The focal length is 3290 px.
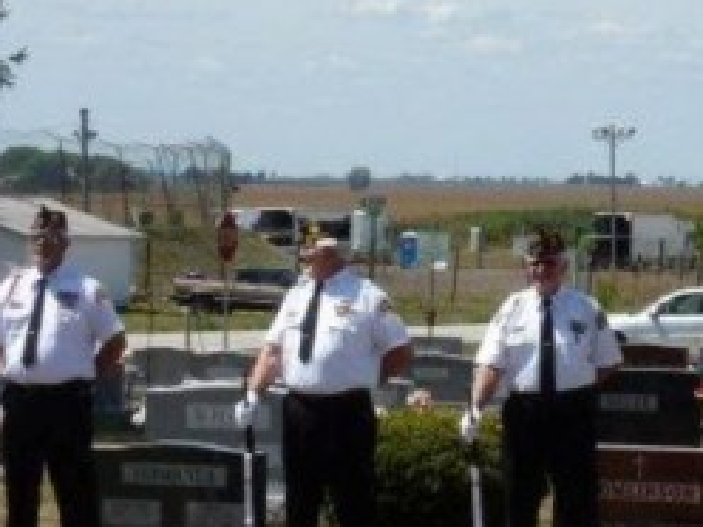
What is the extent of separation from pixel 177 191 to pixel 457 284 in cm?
678

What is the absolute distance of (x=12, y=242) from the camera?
2792 inches

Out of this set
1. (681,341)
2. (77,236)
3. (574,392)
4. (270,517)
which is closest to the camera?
(574,392)

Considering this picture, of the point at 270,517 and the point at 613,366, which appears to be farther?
the point at 270,517

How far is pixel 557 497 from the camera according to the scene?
1501cm

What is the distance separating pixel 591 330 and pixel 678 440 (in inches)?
308

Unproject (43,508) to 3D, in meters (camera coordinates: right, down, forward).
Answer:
(-2.02, 1.61, 21.71)

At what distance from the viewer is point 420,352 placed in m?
33.1

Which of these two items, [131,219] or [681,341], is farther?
[131,219]

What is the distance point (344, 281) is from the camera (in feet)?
49.7

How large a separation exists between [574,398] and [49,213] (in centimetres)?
254

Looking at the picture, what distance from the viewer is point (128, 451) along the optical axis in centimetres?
1674

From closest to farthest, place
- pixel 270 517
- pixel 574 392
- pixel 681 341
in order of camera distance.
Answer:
pixel 574 392, pixel 270 517, pixel 681 341

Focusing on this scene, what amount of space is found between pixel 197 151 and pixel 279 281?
7.01 metres

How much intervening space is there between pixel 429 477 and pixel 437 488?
85 mm

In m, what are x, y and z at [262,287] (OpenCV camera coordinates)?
(-1.85, 0.50, 68.56)

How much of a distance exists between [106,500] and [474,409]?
2582 mm

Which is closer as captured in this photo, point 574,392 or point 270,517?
point 574,392

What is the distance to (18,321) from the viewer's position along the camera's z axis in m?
15.1

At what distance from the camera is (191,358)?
31.3 m

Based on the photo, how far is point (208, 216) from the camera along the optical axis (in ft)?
246

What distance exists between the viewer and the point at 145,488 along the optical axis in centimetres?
1673

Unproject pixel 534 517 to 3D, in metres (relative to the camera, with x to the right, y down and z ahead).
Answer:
(0.84, 1.16, 15.05)
